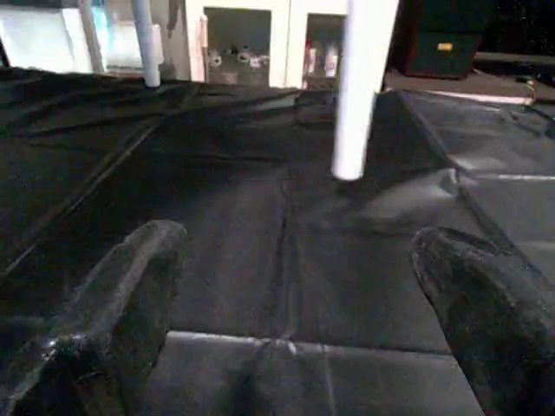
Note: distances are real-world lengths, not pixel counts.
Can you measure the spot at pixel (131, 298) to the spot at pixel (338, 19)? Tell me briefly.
Looks like 128.0 centimetres.
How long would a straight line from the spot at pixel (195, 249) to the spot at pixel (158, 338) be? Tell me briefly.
20.5 centimetres
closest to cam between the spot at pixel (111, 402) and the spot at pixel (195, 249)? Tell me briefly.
Should be the spot at pixel (111, 402).
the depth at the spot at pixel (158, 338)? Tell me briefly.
Roughly 7.6 centimetres.
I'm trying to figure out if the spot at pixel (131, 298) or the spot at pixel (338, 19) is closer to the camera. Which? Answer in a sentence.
The spot at pixel (131, 298) is the nearer one.
